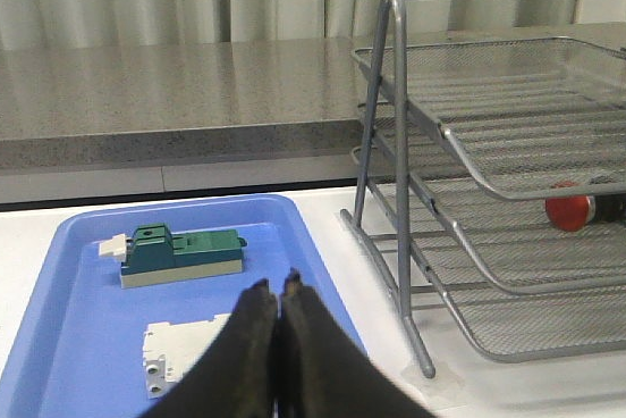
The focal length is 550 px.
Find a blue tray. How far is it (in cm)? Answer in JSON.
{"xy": [69, 390], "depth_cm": 42.1}
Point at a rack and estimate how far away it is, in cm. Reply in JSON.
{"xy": [498, 120], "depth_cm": 47.9}
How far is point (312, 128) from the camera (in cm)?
70.8
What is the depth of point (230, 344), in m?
0.093
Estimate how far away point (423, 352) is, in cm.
43.2
